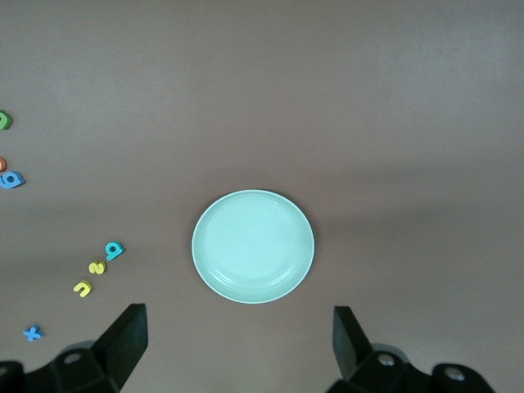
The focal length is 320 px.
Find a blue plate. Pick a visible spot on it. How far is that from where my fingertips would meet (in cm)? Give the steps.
Where the fingertips would meet: at (243, 313), depth ≈ 16.4 cm
Blue plate: at (254, 241), depth ≈ 53.2 cm
Forward = object depth - fingertip depth = 53.2 - 16.4 = 36.8 cm
Right of the fingertips ≈ -0.6 cm
Down from the fingertips ≈ 1.4 cm
Total distance = √(forward² + right² + down²) = √(36.8² + (-0.6)² + 1.4²) = 36.8 cm
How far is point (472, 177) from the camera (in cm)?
51.6
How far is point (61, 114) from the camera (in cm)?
48.0
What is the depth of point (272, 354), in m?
0.590
